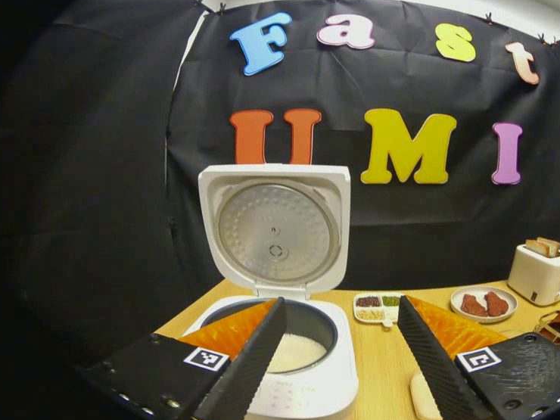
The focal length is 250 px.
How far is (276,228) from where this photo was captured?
0.359m

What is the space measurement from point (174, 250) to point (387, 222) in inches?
31.37

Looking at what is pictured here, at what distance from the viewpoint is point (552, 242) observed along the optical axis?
12.71 inches

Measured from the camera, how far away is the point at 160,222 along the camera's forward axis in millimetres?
819

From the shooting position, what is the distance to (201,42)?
0.757 metres

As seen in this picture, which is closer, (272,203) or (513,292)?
(272,203)

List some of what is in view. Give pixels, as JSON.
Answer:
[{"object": "white rice cooker", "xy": [308, 393]}, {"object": "light wooden table", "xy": [384, 381]}, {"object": "pale flat block", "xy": [423, 396]}]

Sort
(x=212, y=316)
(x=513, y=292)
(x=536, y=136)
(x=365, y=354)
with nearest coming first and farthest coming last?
(x=212, y=316) < (x=365, y=354) < (x=513, y=292) < (x=536, y=136)

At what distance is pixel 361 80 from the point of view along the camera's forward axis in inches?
26.08

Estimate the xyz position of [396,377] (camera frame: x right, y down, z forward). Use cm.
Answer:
(15.9, 32.2, 27.4)

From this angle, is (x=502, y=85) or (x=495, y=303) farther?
(x=502, y=85)

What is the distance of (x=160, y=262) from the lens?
80.9cm

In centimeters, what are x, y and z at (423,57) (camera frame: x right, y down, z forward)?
(45.7, -62.3, 57.8)

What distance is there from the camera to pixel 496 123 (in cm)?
55.1

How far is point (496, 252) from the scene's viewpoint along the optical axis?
0.643 m

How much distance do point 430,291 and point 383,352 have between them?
0.331 metres

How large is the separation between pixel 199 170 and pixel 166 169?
0.142 meters

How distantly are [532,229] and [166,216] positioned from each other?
4.731 ft
